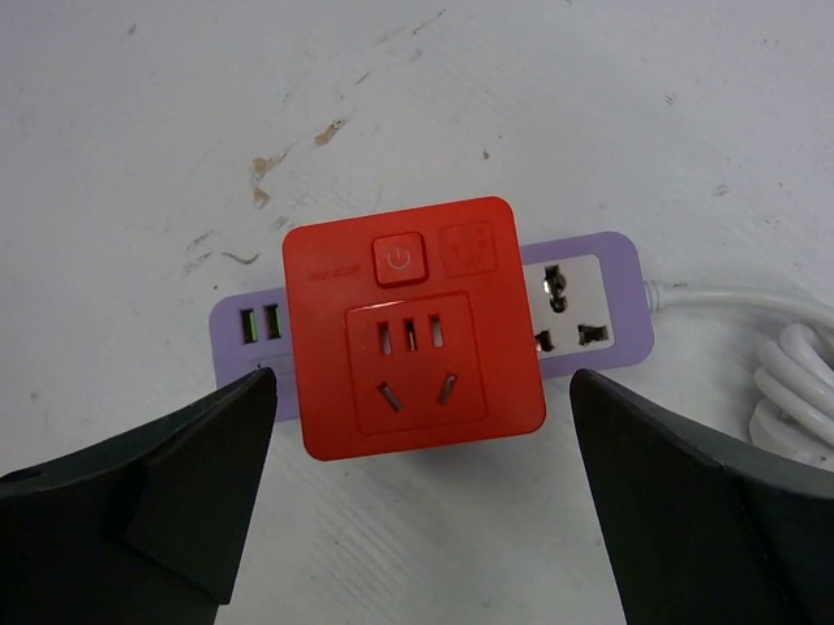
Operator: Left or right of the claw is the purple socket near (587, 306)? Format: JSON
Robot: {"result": "right"}
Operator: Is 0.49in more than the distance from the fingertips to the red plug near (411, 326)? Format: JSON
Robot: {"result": false}
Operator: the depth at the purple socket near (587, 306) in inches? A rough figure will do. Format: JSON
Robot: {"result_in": 7}
